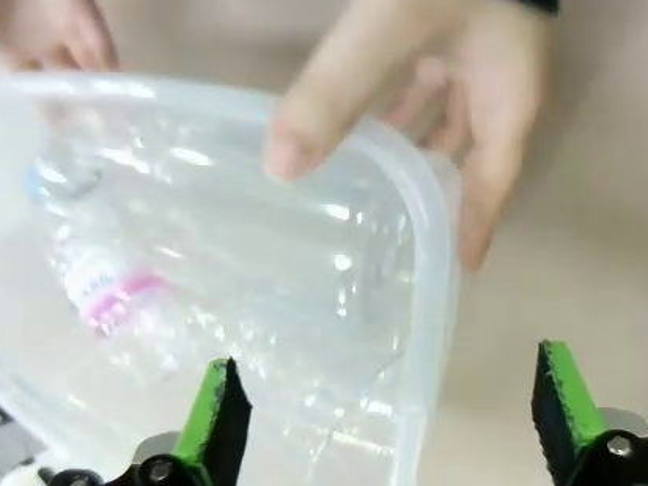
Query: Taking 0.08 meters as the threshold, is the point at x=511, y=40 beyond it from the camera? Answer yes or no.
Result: yes
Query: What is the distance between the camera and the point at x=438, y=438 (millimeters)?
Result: 394 millimeters
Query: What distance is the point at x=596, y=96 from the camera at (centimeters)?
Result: 28.7 centimeters
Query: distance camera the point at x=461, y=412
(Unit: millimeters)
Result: 380 millimeters
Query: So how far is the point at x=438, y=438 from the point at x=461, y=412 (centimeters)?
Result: 3.1 centimeters
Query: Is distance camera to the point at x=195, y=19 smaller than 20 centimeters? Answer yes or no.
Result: no
